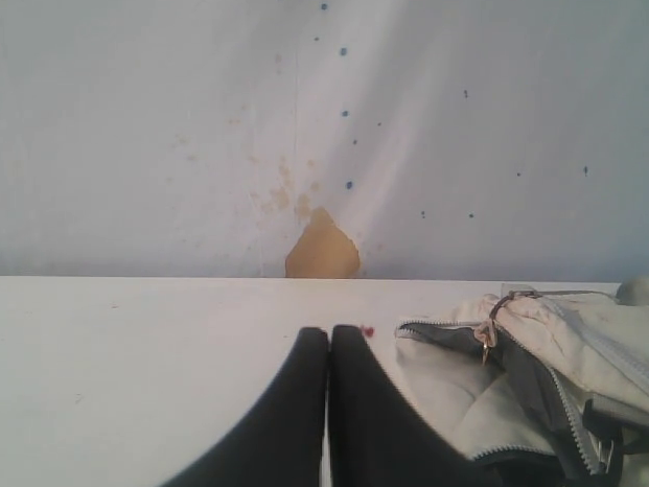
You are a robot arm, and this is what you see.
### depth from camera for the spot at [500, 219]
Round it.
Approximately 78 centimetres.

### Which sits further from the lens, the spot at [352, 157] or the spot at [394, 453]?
I'd go with the spot at [352, 157].

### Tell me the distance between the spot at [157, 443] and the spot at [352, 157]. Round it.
My estimate is 45 centimetres.

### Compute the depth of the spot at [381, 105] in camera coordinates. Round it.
It's about 71 centimetres away.

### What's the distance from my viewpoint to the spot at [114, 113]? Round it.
Close to 71 centimetres.

